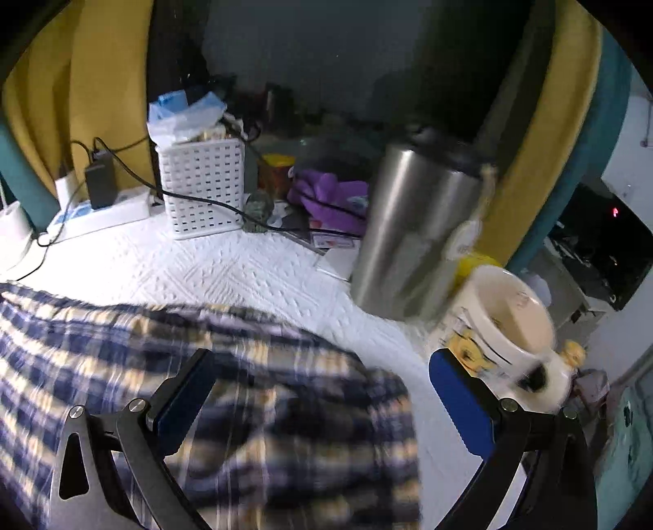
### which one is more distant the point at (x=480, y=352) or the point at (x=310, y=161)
the point at (x=310, y=161)

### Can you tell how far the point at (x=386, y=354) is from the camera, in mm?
202 millimetres

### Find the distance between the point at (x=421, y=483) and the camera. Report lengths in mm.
123 millimetres

